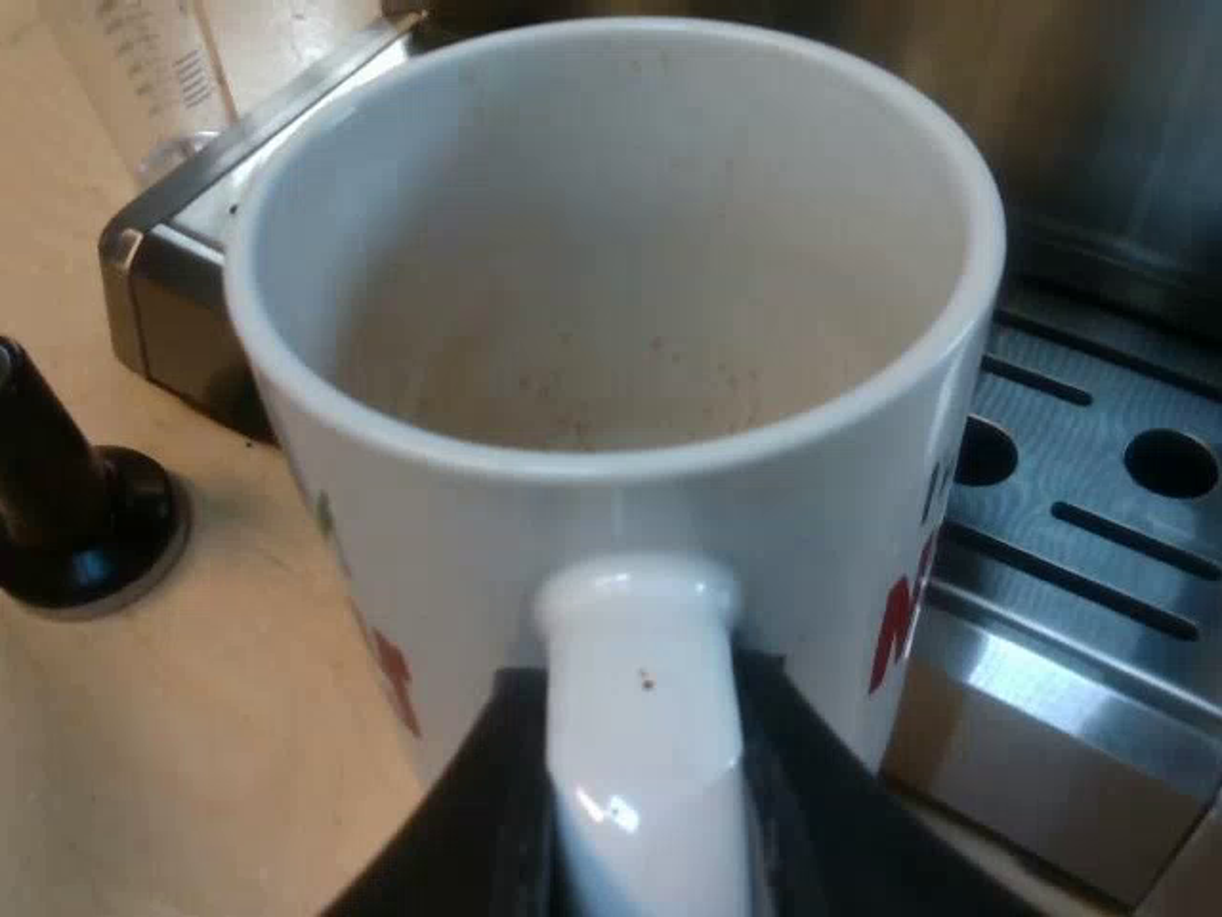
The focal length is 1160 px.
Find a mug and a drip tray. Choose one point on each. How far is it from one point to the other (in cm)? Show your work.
Mug: pixel (608, 304), depth ≈ 17.6 cm
Drip tray: pixel (1062, 711), depth ≈ 21.6 cm
Gap across the image ≈ 10.8 cm
Depth gap = 21.6 − 17.6 = 4.0 cm
Total distance = √(gap across the image² + depth gap²) = √(10.8² + 4.0²) = 11.5 cm
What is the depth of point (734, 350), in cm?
17.5
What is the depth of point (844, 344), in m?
0.16
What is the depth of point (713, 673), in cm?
9.6
